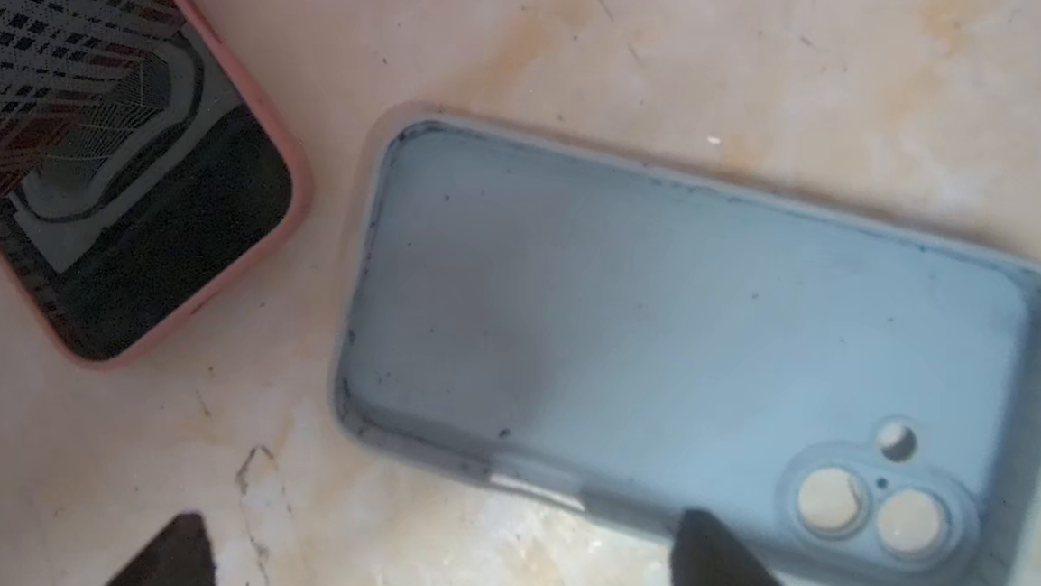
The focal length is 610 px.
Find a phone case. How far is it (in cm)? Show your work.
Pixel: (685, 326)
Edges: (650, 536), (744, 185)
Size in the image = √((744 - 650)² + (536 - 185)²) = 363 px
True size ≈ 7.8 cm
Depth = focal length × true size / size in the image = 610 × 7.8 / 363 = 13.1 cm
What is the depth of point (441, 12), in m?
0.142
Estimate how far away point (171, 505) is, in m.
0.155
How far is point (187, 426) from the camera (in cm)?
15.4
